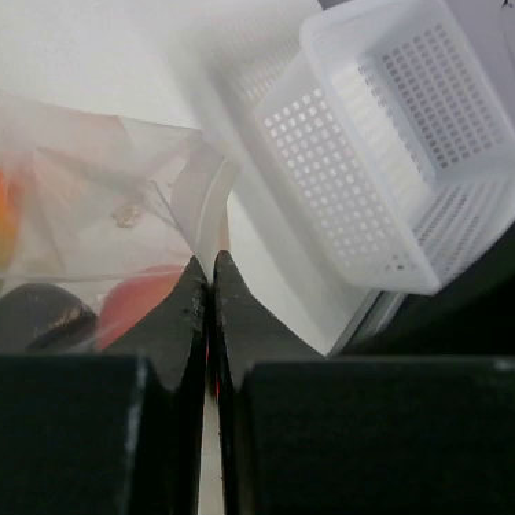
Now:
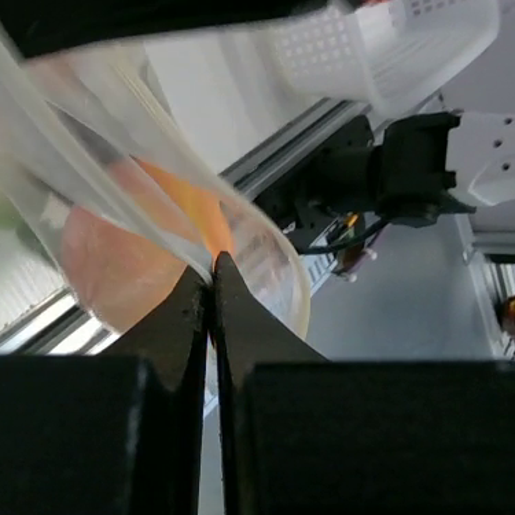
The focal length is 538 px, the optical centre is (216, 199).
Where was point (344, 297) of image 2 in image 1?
hidden
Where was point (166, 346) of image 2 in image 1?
on the gripper
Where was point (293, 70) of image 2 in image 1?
[347, 267]
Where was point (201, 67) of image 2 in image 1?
[260, 290]
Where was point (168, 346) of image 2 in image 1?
on the gripper
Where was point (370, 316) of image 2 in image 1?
hidden
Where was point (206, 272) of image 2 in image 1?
on the gripper
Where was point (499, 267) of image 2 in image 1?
out of view
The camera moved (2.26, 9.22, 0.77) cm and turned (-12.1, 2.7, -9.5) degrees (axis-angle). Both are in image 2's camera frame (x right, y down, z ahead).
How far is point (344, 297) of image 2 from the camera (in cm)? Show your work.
Same point in image 1: hidden, so can't triangulate
Depth by eye ≈ 56.5 cm
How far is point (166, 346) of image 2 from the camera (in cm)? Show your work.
Same point in image 1: it moves with the camera, so can't triangulate
Depth by eye ≈ 8.4 cm
